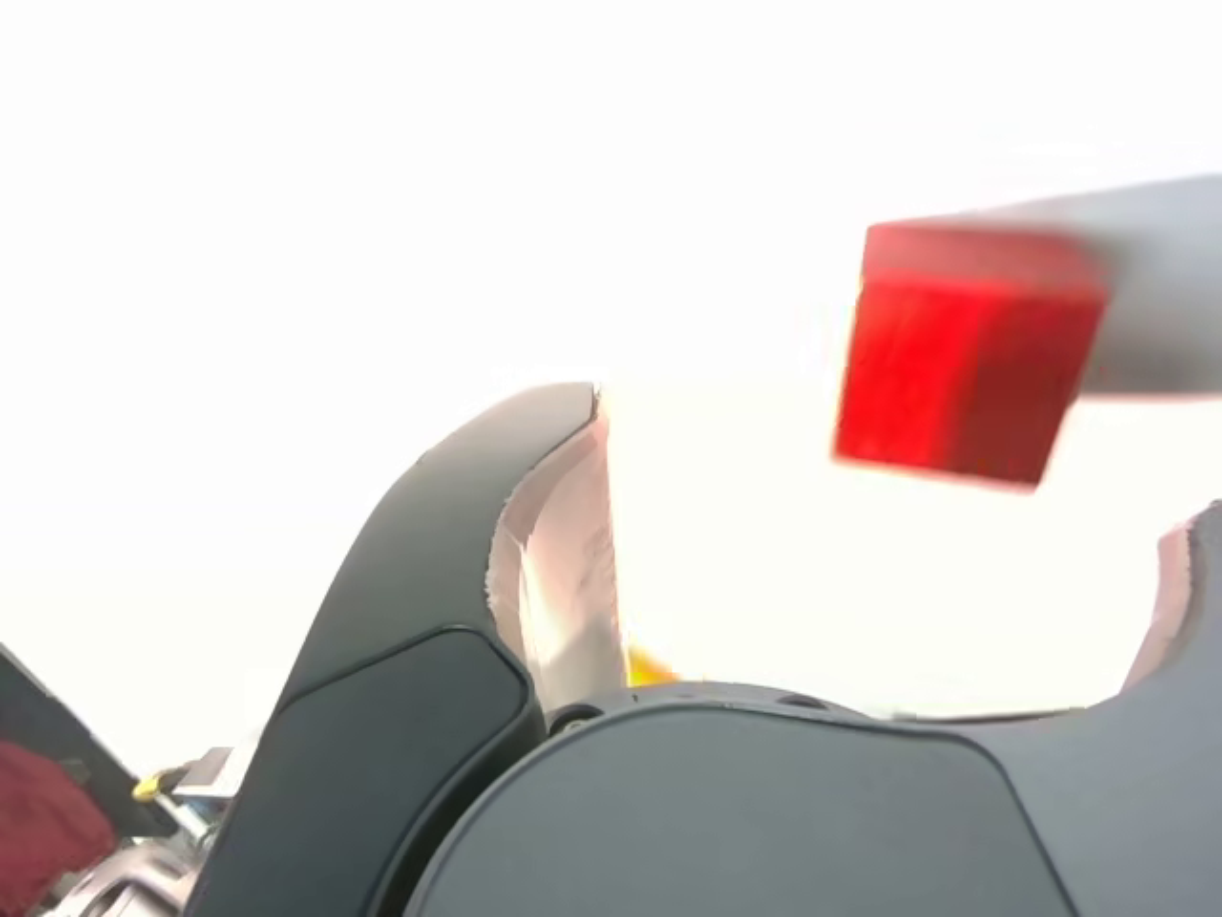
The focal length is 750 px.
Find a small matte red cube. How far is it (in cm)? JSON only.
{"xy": [978, 316], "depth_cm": 13.1}
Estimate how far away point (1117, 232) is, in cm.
15.1
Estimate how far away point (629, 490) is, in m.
0.226
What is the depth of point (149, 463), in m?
0.295
